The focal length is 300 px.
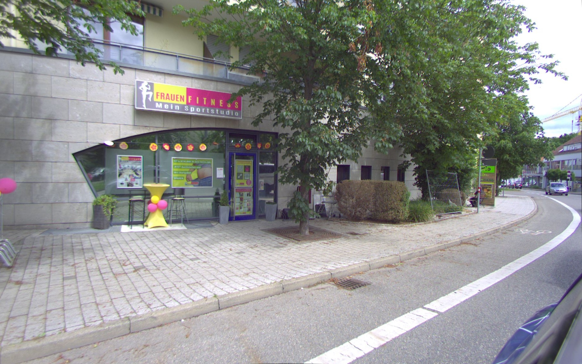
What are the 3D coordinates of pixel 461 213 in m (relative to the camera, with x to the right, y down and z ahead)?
(7.75, 1.51, 13.40)

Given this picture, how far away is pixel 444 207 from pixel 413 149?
271 centimetres

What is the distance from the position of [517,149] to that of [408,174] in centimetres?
2054

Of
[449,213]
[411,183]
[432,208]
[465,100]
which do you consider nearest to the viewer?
[465,100]

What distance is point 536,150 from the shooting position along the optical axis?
28200 mm

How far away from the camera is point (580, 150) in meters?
56.7

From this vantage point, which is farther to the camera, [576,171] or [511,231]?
[576,171]

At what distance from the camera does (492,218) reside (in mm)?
12426

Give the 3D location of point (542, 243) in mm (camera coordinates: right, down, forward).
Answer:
(6491, 1585, 7651)

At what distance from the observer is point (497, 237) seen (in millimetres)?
8656

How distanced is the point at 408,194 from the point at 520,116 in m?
20.9

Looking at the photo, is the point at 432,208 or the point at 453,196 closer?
the point at 432,208

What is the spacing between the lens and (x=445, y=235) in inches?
336

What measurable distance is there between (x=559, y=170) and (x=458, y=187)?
59.7m

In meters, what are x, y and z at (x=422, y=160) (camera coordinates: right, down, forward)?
(5.46, -0.69, 12.11)

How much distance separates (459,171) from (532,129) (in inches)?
737

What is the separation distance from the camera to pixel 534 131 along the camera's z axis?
89.1ft

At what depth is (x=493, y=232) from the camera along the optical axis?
9427mm

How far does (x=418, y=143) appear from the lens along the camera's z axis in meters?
12.9

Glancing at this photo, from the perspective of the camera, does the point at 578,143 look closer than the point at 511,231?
No

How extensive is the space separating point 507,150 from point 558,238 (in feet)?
84.8

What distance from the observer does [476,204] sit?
1866 centimetres

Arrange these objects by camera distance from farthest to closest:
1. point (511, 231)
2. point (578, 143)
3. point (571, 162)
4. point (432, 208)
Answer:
point (571, 162) → point (578, 143) → point (432, 208) → point (511, 231)
